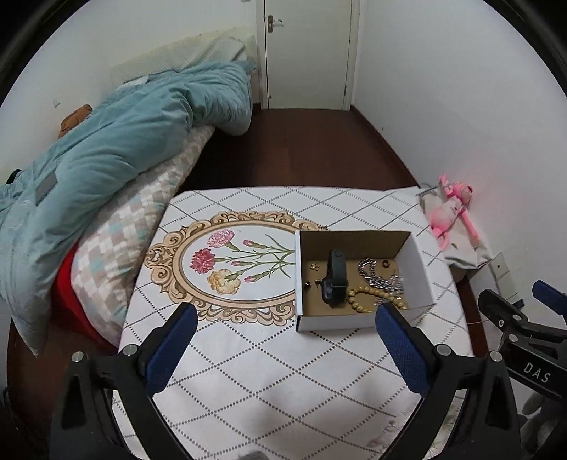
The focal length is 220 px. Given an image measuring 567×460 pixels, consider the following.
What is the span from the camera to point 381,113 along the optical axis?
4.346ft

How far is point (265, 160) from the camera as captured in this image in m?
1.285

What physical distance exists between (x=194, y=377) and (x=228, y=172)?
3.858 ft

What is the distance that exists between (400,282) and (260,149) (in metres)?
1.317

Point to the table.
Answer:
(248,372)

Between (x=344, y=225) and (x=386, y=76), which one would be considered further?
(x=386, y=76)

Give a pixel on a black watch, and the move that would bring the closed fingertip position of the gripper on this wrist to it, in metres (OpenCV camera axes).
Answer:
(335, 278), offset (0.063, 0.013, 0.135)

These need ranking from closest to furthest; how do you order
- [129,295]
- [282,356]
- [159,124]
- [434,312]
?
[282,356]
[434,312]
[129,295]
[159,124]

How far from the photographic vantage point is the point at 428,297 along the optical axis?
22.9 cm

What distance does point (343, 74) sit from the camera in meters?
1.587

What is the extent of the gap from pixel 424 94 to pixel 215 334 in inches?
52.07

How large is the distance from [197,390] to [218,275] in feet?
0.583

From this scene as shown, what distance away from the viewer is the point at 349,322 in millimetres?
241

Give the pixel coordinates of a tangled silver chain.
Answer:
[383, 284]

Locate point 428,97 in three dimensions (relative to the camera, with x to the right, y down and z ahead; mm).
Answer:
(733, -733, 754)

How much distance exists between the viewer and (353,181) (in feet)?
3.828

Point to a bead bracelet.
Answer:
[365,301]

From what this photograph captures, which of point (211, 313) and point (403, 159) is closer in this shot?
point (211, 313)

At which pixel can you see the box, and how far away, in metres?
[361, 320], 0.238 metres

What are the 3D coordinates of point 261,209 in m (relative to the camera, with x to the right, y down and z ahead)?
(-0.046, -0.059, 0.408)

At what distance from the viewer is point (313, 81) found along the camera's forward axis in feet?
5.489

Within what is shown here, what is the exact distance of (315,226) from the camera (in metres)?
0.381
